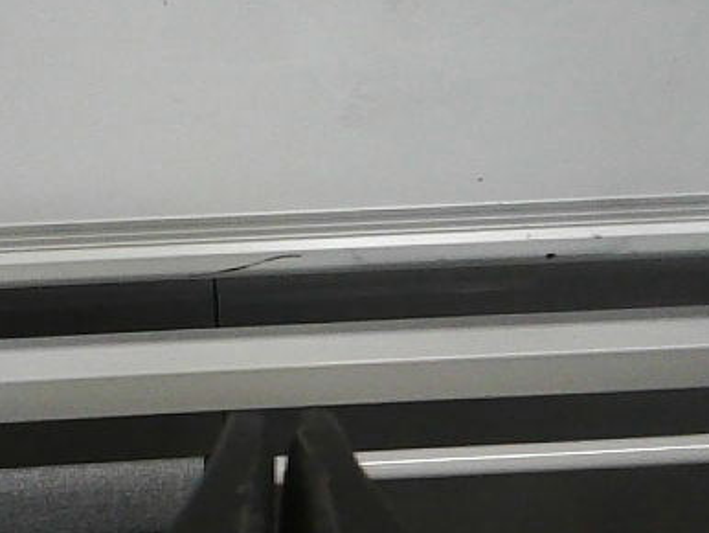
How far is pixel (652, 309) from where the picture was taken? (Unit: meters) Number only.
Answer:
0.305
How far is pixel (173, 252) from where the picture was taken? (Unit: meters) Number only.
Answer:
0.253
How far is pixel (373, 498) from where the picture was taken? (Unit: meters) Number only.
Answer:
0.091
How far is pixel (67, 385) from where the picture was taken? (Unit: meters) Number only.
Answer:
0.277
